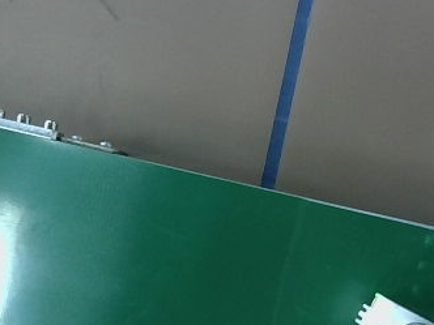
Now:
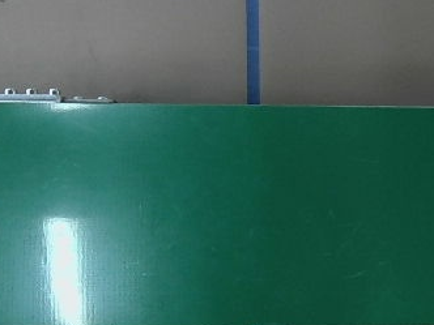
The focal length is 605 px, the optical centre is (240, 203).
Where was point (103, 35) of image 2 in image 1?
[118, 66]
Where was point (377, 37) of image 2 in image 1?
[415, 136]
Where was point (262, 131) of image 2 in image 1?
[280, 223]
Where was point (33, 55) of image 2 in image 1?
[31, 69]
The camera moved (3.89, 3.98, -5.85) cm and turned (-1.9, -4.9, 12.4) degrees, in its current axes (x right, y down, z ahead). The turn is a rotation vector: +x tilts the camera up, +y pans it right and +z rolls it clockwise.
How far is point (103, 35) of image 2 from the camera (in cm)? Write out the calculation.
Match in image 1: (118, 66)
Lens distortion: small
With the camera's turn undone = (118, 66) rotated by (1.9, 4.9, -12.4) degrees = (142, 71)
Disparity in x = 142 - 103 = 39 px
Pixels from centre = 142 - 240 = -98 px
Depth = (focal length * move right - pixels from centre * move ahead) / disparity = (605 * 3.89 - (-98) * (-5.85)) / 39 = (2353.45 - 573.3) / 39 = 1780.15 / 39 = 45.6 cm
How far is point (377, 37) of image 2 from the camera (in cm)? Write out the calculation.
Match in image 1: (415, 136)
Lens distortion: small
With the camera's turn undone = (415, 136) rotated by (1.9, 4.9, -12.4) degrees = (452, 71)
Disparity in x = 452 - 377 = 75 px
Pixels from centre = 452 - 240 = 212 px
Depth = (focal length * move right - pixels from centre * move ahead) / disparity = (605 * 3.89 - 212 * (-5.85)) / 75 = (2353.45 - (-1240.2)) / 75 = 3593.65 / 75 = 47.9 cm
